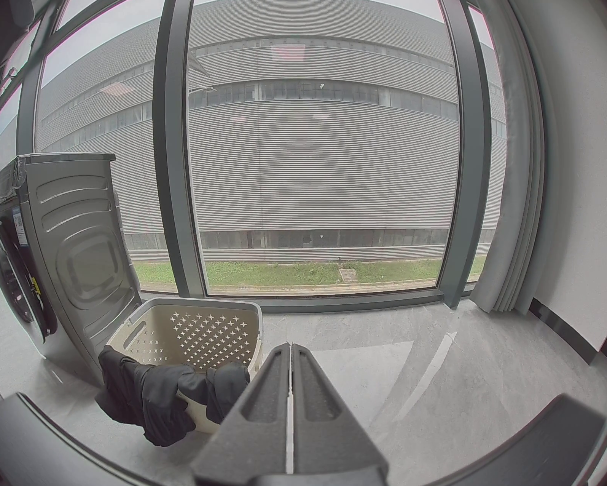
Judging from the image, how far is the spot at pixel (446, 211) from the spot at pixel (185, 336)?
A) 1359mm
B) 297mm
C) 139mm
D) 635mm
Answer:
A)
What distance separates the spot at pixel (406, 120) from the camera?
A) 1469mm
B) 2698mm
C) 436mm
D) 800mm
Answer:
D)
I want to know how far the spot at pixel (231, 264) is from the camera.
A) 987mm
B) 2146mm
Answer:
A)
